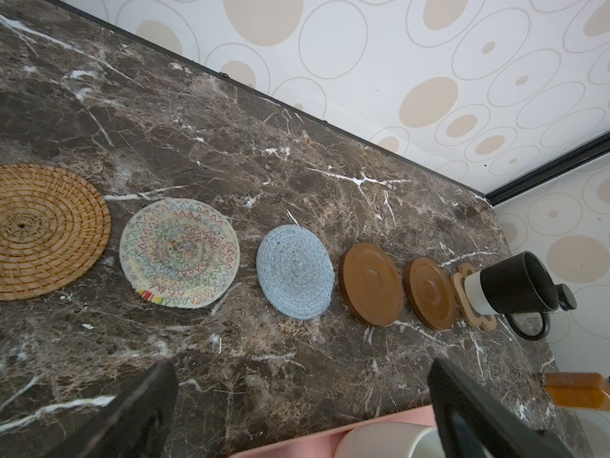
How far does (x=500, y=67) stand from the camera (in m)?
0.440

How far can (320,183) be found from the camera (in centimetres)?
39.3

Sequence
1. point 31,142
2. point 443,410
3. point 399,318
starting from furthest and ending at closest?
point 399,318 > point 31,142 > point 443,410

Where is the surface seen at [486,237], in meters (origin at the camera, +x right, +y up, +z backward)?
(0.434, -0.021, -0.615)

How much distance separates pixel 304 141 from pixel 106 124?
0.833 feet

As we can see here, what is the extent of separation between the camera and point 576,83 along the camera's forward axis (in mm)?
470

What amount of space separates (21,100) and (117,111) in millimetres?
72

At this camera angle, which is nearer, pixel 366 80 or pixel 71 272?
pixel 71 272

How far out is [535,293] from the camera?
0.377 metres

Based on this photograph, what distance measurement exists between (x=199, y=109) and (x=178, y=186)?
0.373 feet

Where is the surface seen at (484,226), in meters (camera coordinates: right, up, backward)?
(0.444, 0.004, -0.635)

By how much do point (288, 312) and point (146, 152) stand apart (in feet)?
0.727

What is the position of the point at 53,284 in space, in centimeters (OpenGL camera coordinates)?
(-19.1, -4.0, -19.3)

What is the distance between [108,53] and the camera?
29.6cm

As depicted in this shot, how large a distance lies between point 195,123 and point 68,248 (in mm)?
187

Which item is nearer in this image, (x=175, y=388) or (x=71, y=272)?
(x=175, y=388)

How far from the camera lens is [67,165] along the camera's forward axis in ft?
0.761

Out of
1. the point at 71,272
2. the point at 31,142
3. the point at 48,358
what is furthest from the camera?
the point at 31,142

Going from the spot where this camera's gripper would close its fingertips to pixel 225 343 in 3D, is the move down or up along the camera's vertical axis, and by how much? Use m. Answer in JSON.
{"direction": "down", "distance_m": 0.050}

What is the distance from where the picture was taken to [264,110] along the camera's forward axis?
0.393 m

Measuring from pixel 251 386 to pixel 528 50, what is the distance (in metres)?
0.607

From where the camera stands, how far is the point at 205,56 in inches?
15.05

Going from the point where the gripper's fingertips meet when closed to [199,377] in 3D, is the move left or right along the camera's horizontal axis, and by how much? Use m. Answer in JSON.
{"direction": "left", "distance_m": 0.090}

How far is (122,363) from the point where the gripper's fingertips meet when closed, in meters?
0.183

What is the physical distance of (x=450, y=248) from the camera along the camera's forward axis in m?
0.513

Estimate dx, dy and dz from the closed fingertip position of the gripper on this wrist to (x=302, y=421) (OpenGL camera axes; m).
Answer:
(-0.001, -0.125, -0.156)

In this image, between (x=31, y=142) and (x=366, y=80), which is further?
(x=366, y=80)
